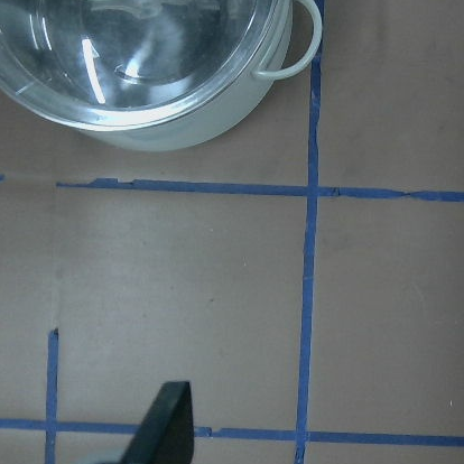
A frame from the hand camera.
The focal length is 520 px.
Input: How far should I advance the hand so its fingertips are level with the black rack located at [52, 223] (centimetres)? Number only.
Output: Black rack not visible.
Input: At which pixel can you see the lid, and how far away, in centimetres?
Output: [113, 24], 44.7 centimeters
